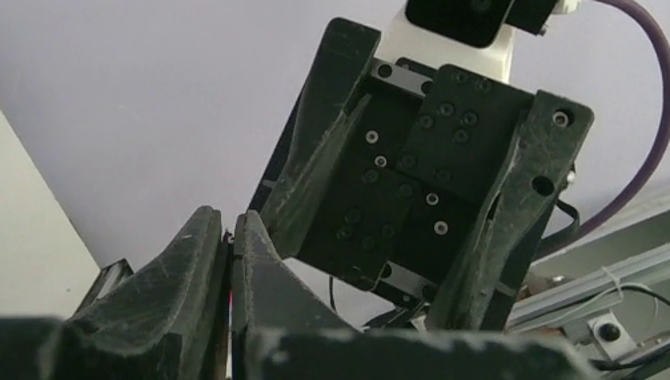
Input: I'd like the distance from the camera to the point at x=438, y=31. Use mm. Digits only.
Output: 264
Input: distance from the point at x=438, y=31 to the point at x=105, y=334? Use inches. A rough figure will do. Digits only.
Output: 9
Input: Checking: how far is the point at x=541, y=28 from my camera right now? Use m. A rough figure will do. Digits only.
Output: 0.25
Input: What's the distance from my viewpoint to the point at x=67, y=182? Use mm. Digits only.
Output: 748
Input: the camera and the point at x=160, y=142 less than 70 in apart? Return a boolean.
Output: True
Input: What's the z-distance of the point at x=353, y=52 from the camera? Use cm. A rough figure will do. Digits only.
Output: 24
